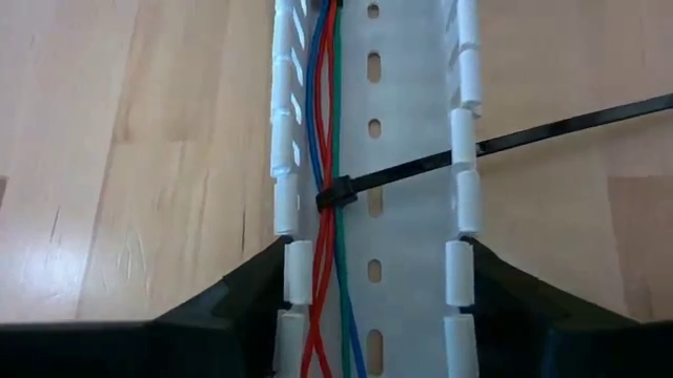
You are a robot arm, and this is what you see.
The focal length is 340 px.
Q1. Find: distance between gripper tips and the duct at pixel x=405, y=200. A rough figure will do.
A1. 2 centimeters

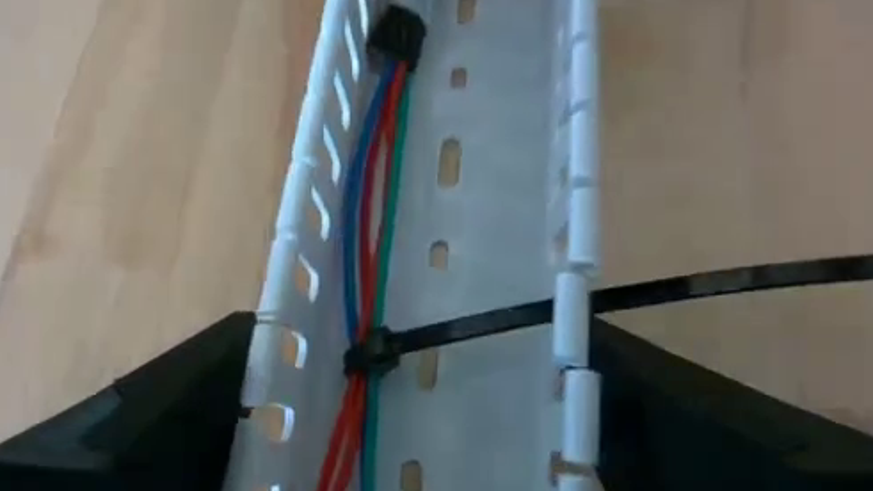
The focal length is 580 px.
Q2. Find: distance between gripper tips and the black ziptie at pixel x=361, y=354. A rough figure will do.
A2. 2 centimeters

